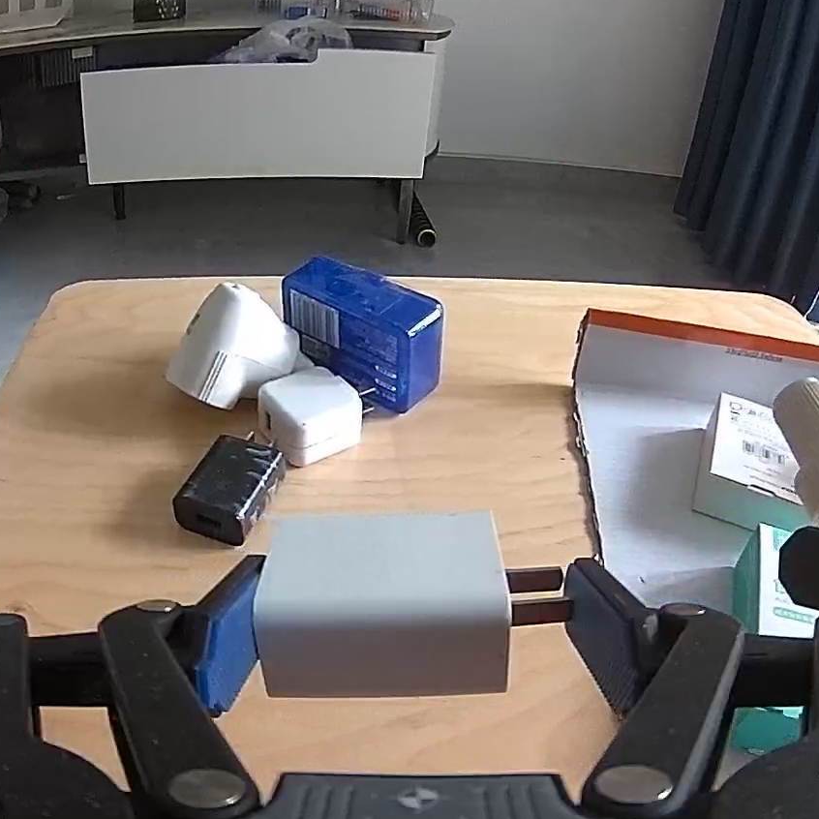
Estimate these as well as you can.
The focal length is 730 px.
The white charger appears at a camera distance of 122 millimeters.
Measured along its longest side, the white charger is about 57 millimeters.
